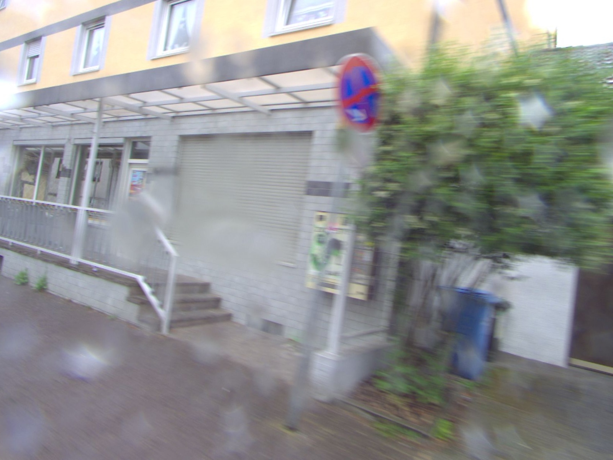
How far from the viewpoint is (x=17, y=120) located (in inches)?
380

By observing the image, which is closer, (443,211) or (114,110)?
(443,211)

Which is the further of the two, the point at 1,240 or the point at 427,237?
the point at 1,240

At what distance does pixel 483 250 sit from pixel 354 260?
132 centimetres

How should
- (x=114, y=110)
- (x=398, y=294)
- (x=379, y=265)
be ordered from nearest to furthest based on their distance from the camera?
(x=398, y=294) < (x=379, y=265) < (x=114, y=110)

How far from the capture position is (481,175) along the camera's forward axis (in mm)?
2700

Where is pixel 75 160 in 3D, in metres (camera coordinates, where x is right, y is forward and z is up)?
(-5.71, 9.68, 1.66)

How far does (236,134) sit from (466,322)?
465 cm

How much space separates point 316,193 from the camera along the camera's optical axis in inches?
220

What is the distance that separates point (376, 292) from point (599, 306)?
377cm

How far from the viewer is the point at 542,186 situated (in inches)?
102

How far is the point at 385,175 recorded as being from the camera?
3066 mm

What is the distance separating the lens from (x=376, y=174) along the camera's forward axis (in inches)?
121

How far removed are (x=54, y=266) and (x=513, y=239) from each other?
22.6 feet

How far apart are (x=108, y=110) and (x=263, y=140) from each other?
3400 mm

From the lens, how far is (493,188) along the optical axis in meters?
2.63

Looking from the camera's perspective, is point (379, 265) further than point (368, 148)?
Yes

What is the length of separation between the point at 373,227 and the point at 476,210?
2.85 ft

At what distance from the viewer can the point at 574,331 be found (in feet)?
19.0

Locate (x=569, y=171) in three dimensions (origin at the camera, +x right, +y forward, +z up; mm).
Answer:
(1823, 2547, 386)

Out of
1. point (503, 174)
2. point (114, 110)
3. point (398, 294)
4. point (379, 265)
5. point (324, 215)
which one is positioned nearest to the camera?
point (503, 174)

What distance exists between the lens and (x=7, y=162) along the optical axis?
38.8 feet

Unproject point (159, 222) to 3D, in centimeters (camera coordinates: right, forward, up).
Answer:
(-283, 746, 14)
